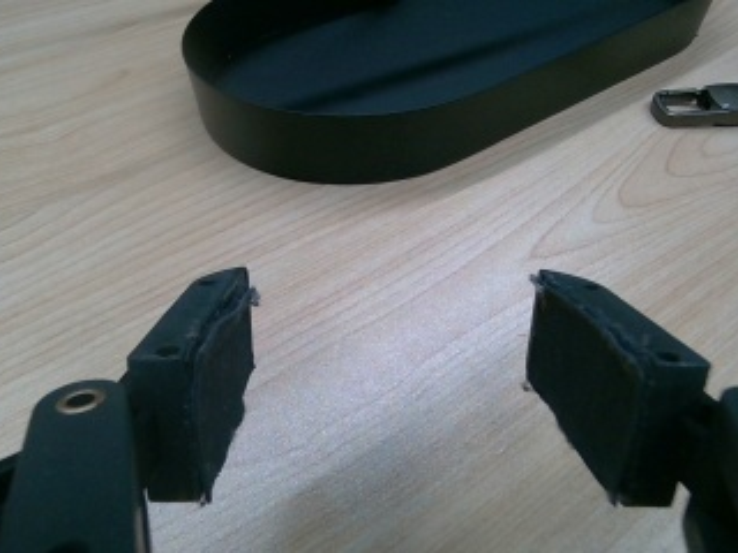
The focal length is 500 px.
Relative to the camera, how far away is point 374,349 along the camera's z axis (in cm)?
14.9

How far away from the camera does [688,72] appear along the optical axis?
0.251 metres

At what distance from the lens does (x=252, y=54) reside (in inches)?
10.41

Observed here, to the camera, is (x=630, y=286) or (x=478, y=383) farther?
(x=630, y=286)

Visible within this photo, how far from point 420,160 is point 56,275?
139 millimetres

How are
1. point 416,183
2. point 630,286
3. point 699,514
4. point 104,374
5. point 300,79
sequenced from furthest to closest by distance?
point 300,79 > point 416,183 > point 630,286 > point 104,374 > point 699,514

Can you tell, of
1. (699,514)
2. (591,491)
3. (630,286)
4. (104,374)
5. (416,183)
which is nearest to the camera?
(699,514)

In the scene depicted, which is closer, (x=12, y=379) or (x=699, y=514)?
(x=699, y=514)

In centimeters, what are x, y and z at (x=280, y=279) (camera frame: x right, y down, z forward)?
(-3.0, 0.1, 16.7)

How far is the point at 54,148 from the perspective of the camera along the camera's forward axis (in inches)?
8.56

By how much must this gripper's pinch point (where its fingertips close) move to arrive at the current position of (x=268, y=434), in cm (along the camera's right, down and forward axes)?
(-3.1, 3.4, 1.8)

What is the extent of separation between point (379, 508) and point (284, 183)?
128 millimetres

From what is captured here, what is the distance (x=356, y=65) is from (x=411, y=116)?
93 mm

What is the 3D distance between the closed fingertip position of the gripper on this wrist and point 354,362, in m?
0.037

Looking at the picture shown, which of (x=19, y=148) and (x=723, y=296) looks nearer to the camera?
(x=723, y=296)

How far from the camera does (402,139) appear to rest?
18.7 centimetres

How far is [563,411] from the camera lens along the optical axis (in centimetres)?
8.9

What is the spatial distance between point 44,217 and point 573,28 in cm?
28.0

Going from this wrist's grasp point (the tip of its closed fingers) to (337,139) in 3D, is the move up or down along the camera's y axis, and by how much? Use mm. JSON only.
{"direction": "up", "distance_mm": 58}

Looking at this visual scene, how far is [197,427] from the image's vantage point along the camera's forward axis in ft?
0.230

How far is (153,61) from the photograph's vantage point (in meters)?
0.270

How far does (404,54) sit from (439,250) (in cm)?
14.0

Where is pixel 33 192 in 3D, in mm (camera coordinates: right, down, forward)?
(-138, -35, 198)

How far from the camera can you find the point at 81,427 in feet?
0.196

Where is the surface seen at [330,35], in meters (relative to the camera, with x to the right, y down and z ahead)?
(-0.022, -0.135, 0.278)

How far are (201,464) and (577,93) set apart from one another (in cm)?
22.5

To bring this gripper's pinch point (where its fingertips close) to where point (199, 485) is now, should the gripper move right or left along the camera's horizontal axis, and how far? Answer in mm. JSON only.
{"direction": "left", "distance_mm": 29}
